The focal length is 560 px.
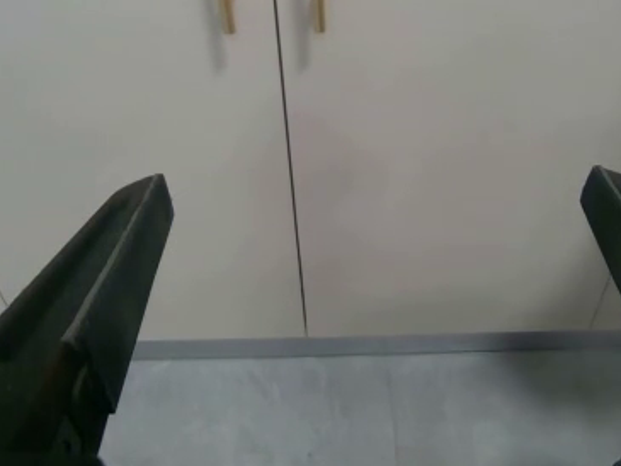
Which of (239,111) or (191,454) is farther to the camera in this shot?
(191,454)

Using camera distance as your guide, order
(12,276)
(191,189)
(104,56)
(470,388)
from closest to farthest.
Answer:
1. (104,56)
2. (191,189)
3. (12,276)
4. (470,388)

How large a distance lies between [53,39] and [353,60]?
0.286 meters

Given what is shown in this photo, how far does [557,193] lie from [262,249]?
36.0 centimetres

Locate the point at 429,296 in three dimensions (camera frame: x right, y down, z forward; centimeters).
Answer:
(16.4, 8.6, 75.5)

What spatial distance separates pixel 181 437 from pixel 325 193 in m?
0.433

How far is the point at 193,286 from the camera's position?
0.749m

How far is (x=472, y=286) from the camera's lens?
2.431 ft

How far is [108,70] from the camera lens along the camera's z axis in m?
0.554

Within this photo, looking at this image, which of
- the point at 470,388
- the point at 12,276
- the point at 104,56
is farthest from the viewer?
the point at 470,388

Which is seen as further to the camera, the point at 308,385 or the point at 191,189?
the point at 308,385

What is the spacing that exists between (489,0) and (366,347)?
22.04 inches

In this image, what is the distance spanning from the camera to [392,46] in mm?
529

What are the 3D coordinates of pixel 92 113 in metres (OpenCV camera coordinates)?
(-0.224, -0.125, 0.585)

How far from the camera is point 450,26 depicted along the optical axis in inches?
20.23

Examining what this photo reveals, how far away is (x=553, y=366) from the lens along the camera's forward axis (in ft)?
2.824

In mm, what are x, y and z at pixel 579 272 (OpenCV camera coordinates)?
(358, 53, 720)

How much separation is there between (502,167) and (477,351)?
382mm

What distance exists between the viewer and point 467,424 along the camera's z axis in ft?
2.643

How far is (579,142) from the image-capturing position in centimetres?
59.2

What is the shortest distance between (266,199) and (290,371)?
345 millimetres

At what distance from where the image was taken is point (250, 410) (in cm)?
84.4
